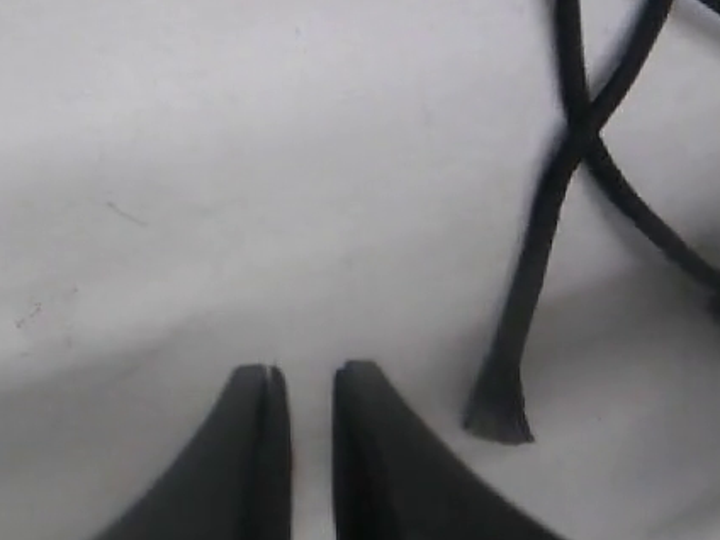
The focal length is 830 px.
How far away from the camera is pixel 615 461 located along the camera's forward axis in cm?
27.0

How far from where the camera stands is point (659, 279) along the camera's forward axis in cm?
26.9

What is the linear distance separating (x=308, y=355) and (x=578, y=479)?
3.78 inches

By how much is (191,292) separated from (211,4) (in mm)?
77

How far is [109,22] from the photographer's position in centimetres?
20.9

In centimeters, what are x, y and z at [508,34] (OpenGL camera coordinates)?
(4.3, 6.8, -24.4)

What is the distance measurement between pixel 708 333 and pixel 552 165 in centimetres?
7.7

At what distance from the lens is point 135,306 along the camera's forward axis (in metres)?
0.22

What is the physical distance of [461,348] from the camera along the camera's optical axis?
24.9 centimetres

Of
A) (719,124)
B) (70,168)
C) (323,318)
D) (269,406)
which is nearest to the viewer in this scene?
(269,406)

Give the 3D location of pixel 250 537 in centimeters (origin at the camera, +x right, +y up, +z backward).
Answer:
(-0.9, -2.3, -7.3)

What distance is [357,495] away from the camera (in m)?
0.09

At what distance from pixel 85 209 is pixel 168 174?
0.02m

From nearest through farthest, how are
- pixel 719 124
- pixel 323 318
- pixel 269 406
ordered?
pixel 269 406 < pixel 323 318 < pixel 719 124

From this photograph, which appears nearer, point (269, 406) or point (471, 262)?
point (269, 406)

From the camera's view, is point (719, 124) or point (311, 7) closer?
point (311, 7)

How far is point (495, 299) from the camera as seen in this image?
0.25 meters

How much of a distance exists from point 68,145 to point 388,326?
101 millimetres

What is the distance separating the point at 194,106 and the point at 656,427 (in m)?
0.17

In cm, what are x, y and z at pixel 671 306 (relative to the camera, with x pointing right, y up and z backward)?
(9.7, -1.1, -27.1)

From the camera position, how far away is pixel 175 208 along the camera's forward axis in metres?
0.22

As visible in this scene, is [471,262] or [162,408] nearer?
[162,408]

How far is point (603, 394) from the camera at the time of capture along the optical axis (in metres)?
0.27
